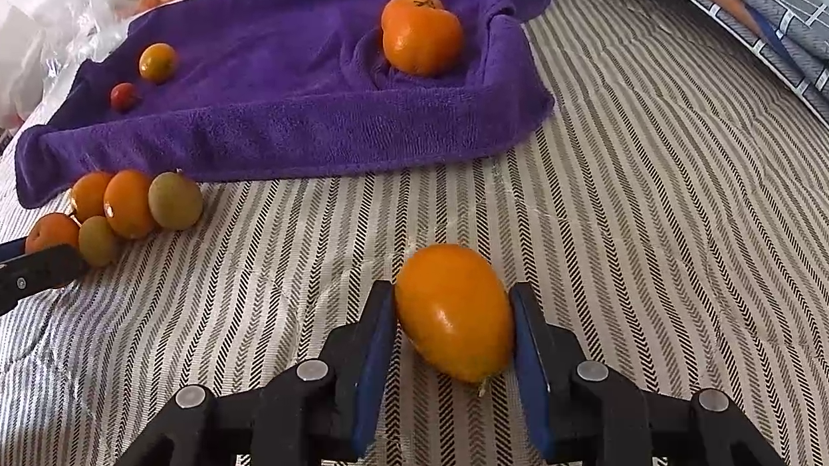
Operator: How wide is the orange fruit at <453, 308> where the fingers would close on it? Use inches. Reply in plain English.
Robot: Looks like 1 inch.
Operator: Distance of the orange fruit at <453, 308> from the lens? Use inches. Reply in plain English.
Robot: I'd say 4 inches.
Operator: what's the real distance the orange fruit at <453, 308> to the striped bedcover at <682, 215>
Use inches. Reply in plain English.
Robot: The distance is about 4 inches.
